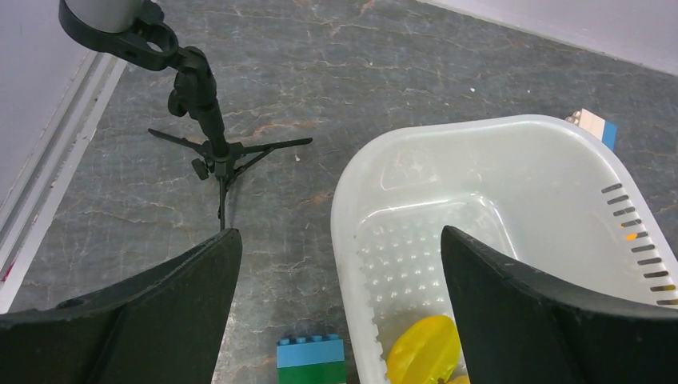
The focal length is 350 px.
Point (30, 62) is 0.030 m above the table.
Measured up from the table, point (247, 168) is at 0.017 m.
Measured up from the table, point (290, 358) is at 0.032 m.
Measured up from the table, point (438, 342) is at 0.049 m.
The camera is 0.389 m above the table.
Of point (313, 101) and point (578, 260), point (578, 260) is higher.
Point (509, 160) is 0.093 m above the table.
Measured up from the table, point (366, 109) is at 0.000 m.
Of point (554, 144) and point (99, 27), point (554, 144) is lower.
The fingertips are 0.244 m off the table.
